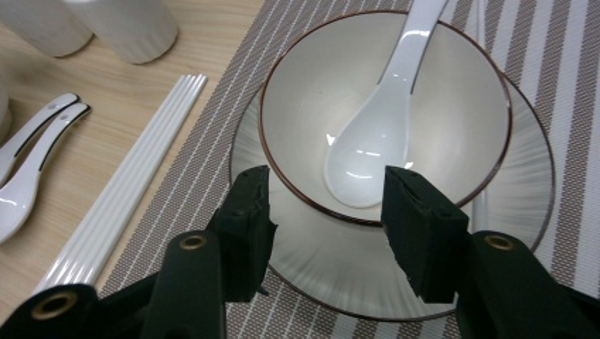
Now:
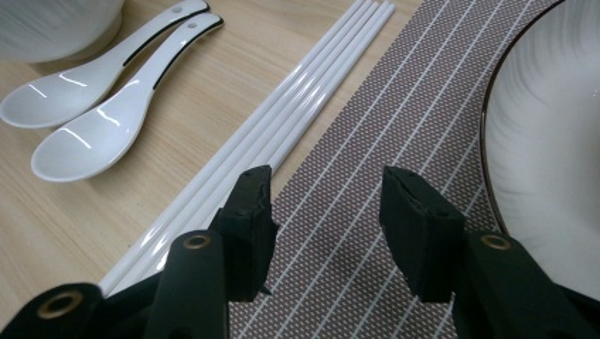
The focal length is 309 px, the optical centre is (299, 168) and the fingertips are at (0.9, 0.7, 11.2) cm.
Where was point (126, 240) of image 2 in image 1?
[33, 283]
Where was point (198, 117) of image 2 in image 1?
[79, 183]
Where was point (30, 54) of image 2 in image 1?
out of view
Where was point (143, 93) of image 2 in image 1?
[32, 176]
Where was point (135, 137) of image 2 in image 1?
[30, 209]
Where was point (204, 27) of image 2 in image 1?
[74, 115]
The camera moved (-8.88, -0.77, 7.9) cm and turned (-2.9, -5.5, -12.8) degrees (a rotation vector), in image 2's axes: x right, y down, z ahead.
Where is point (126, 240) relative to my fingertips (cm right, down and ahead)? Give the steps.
Same point in image 1: (33, 283)
Lens distortion: small
Without the rotation = (33, 283) rotated by (2.9, 5.5, 12.8) degrees = (68, 205)
Shift in x = 68 - 126 = -58 px
Pixels from centre = 68 - 299 = -231 px
Depth = (focal length · move right - pixels from centre · move ahead) / shift = (309 · (-8.88) - (-231) · 7.9) / (-58) = (-2743.92 - (-1824.9)) / (-58) = -919.02 / (-58) = 15.8 cm
Right of the camera = (x - centre x) · depth / focal length = (126 - 299) · 15.8 / 309 = -8.8 cm
Down from the camera = (y - centre y) · depth / focal length = (240 - 168) · 15.8 / 309 = 3.7 cm
Offset = (right, down, depth) - fingertips = (-8.8, 3.7, 15.8) - (0.9, 0.7, 11.2) = (-9.7, 3.0, 4.6) cm
Between the fingers? no
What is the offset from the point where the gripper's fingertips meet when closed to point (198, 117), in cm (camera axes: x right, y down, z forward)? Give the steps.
Same point in image 1: (79, 183)
Lens distortion: small
Without the rotation = (79, 183) rotated by (2.9, 5.5, 12.8) degrees = (124, 124)
Shift in x = 124 - 198 = -74 px
Pixels from centre = 124 - 299 = -175 px
Depth = (focal length · move right - pixels from centre · move ahead) / shift = (309 · (-8.88) - (-175) · 7.9) / (-74) = (-2743.92 - (-1382.5)) / (-74) = -1361.42 / (-74) = 18.4 cm
Right of the camera = (x - centre x) · depth / focal length = (198 - 299) · 18.4 / 309 = -6.0 cm
Down from the camera = (y - centre y) · depth / focal length = (117 - 168) · 18.4 / 309 = -3.0 cm
Offset = (right, down, depth) - fingertips = (-6.0, -3.0, 18.4) - (0.9, 0.7, 11.2) = (-6.9, -3.7, 7.2) cm
Between the fingers? no
